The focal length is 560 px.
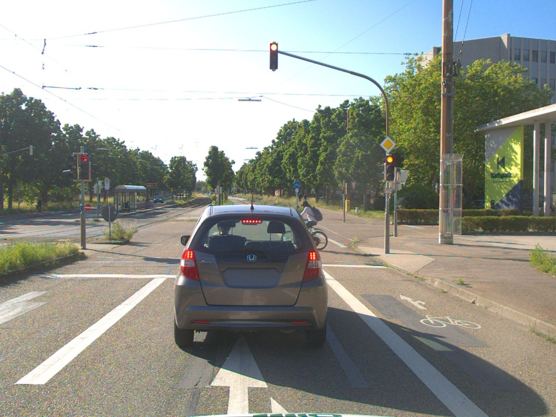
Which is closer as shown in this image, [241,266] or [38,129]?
[241,266]

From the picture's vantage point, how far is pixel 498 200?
51.8m

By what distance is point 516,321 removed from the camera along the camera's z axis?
7980mm

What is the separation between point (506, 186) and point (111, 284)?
46485mm

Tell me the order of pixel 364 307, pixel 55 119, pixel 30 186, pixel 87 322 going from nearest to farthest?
pixel 87 322 < pixel 364 307 < pixel 30 186 < pixel 55 119

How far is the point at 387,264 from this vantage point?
52.1 ft

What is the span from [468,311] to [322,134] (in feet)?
190

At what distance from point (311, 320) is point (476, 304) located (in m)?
4.79

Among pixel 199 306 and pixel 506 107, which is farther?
pixel 506 107

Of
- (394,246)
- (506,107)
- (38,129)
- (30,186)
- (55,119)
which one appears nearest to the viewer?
(394,246)

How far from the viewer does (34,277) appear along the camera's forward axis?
38.5 ft

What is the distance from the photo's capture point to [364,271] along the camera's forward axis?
45.5 feet

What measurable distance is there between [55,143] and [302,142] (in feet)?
113

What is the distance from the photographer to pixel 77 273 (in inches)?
496

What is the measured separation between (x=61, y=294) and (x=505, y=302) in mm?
7214

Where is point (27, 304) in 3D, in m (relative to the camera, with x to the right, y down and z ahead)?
(-3.84, 1.40, 8.56)

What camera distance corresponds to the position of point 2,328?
6938 millimetres

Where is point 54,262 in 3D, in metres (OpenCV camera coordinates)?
(-5.42, 1.25, 13.53)

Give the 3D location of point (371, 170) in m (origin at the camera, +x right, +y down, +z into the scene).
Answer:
(8.90, -3.42, 53.32)

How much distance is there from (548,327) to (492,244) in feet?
50.5

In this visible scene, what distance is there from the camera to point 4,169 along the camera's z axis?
6475 cm

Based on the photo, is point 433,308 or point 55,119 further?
point 55,119

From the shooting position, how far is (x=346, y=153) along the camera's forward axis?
173ft
